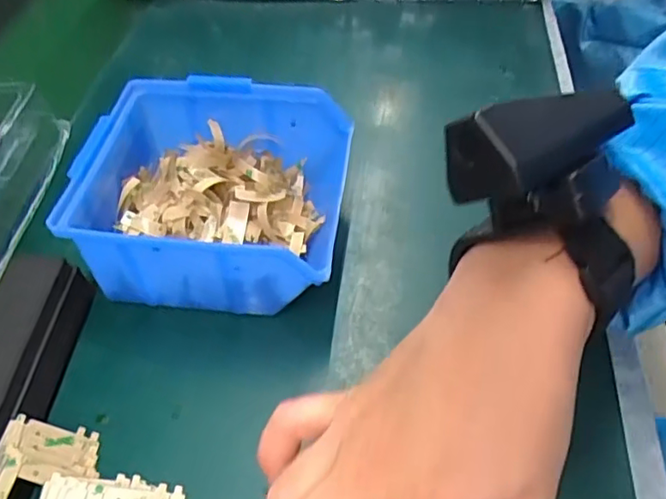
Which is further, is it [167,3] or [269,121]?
[167,3]

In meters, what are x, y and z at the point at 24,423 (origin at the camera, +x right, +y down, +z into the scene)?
(-0.133, 0.075, 0.256)

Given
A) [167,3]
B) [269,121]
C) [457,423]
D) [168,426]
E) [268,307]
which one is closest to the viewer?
[457,423]

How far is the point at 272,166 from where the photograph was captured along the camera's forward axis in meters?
0.349

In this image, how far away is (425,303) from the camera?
317mm

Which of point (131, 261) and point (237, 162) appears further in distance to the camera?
point (237, 162)

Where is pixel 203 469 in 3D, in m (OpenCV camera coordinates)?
(-0.058, 0.099, 0.267)

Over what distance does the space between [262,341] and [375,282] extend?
0.232ft

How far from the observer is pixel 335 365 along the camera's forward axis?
0.305 metres

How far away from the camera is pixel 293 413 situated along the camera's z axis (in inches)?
8.96

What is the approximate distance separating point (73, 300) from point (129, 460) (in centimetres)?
9.0

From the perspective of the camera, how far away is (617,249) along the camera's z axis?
0.694 ft

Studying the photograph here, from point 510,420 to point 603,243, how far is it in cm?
7.1

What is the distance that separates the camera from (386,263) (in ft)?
1.111

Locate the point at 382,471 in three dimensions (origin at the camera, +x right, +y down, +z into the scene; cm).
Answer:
(1.5, 6.9, 18.5)

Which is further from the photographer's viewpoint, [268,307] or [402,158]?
[402,158]

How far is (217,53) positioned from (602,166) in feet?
1.481

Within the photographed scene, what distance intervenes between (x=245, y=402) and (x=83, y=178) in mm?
138

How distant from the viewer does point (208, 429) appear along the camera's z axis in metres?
0.281

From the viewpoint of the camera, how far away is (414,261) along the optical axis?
33.5 cm

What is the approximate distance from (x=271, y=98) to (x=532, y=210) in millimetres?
191

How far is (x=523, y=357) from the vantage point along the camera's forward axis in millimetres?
199

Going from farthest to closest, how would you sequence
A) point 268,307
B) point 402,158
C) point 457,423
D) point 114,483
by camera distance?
point 402,158
point 268,307
point 114,483
point 457,423
